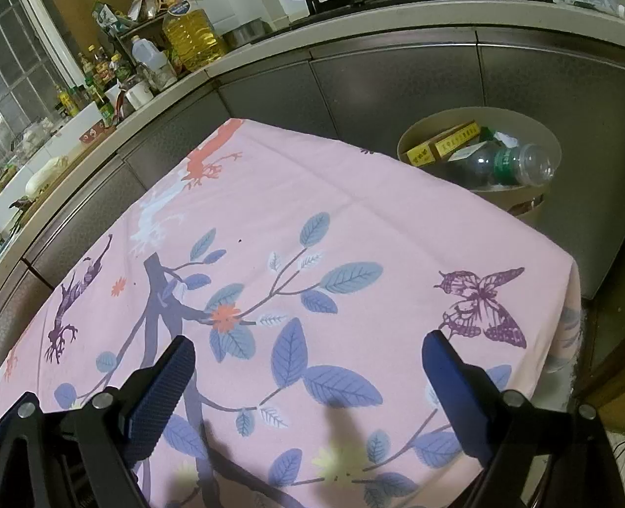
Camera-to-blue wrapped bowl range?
Can't see any blue wrapped bowl.
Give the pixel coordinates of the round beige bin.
(x=546, y=142)
